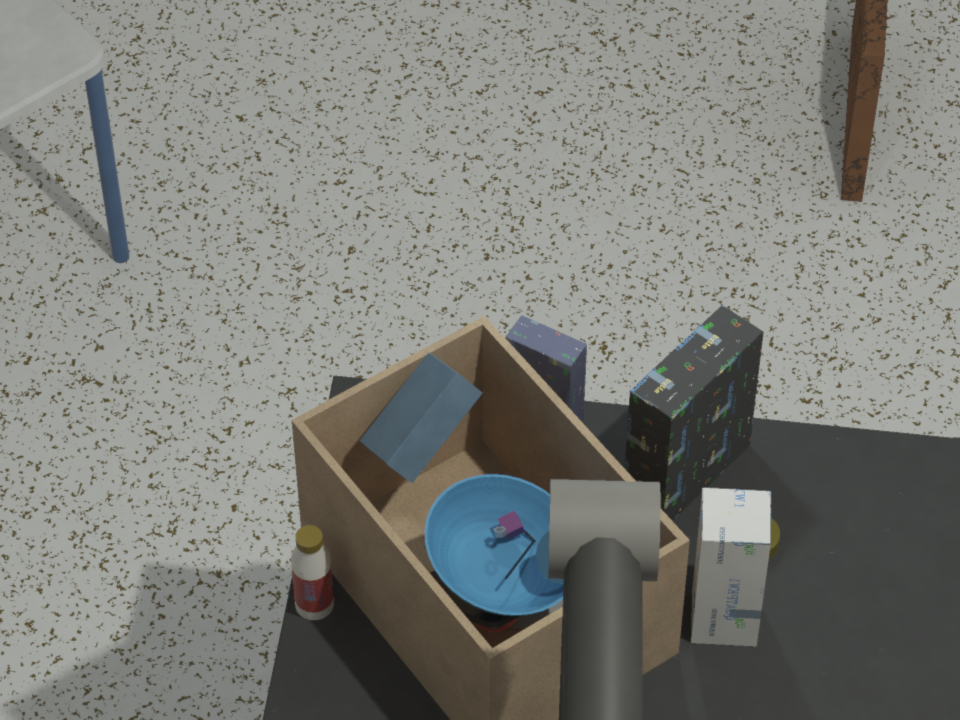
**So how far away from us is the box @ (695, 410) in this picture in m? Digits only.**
3.2

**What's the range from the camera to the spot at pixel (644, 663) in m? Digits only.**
3.1

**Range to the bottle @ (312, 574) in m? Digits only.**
3.1

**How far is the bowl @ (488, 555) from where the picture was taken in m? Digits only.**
3.1

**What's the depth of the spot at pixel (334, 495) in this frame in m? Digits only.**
3.1

